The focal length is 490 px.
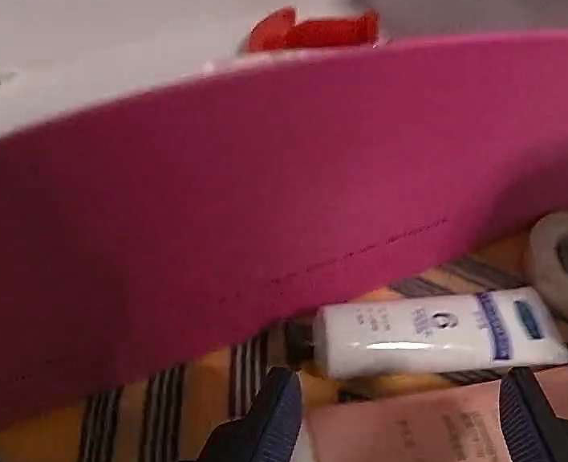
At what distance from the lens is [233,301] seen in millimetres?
152

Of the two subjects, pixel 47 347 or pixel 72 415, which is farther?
pixel 72 415

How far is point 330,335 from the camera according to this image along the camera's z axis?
0.149 metres

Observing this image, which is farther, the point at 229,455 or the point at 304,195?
the point at 304,195

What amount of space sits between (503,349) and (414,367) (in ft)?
0.108

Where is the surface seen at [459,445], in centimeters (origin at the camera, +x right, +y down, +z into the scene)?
(4.4, 5.7, 11.5)

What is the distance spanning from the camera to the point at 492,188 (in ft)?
0.543

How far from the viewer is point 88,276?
0.385ft

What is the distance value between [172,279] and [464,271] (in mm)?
120

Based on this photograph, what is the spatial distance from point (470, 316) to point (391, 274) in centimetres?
3.5

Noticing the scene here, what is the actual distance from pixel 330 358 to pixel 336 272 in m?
0.031

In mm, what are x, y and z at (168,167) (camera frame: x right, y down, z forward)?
(-25, -14, 105)

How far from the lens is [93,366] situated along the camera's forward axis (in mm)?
145

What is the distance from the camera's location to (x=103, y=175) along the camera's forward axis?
0.325 feet

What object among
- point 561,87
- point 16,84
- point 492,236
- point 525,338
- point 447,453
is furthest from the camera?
point 16,84

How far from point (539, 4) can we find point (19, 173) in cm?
22.7

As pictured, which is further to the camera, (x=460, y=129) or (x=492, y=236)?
(x=492, y=236)

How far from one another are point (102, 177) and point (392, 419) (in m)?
0.094

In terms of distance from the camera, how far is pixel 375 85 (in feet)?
0.361

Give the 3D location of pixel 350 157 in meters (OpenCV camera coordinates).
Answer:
(0.017, -0.019, 0.125)

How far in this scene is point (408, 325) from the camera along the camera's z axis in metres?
0.153

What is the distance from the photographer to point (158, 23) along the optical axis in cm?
30.6

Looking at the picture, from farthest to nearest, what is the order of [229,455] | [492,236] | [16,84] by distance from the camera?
[16,84]
[492,236]
[229,455]
